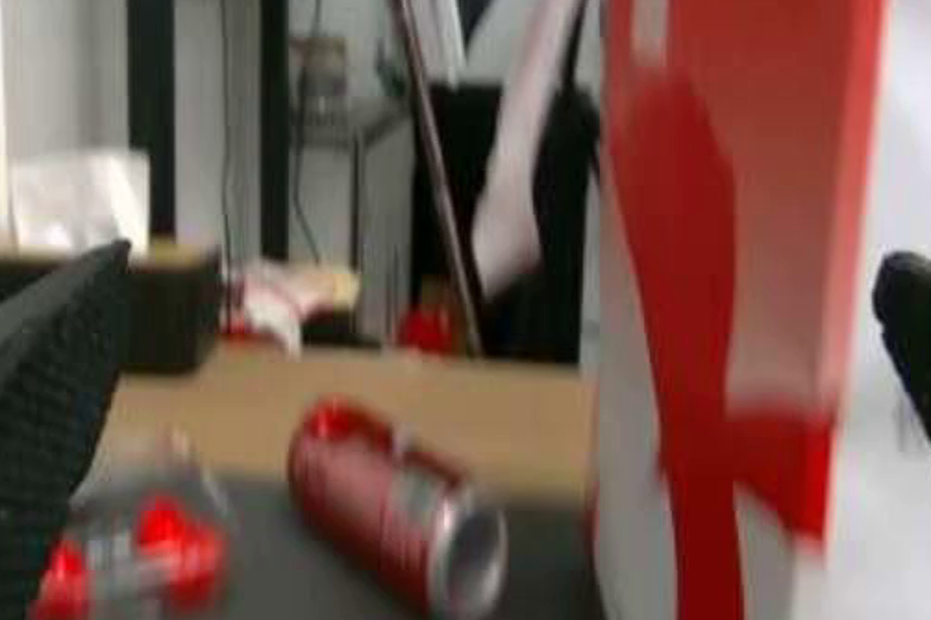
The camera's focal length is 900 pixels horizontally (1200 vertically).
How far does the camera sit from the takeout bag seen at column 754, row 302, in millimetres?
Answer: roughly 238 millimetres
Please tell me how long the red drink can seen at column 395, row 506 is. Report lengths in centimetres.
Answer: roughly 14.6 centimetres
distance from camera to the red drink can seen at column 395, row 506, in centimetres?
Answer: roughly 46.7 centimetres
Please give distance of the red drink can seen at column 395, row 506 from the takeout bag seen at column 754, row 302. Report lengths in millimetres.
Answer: roughly 268 millimetres
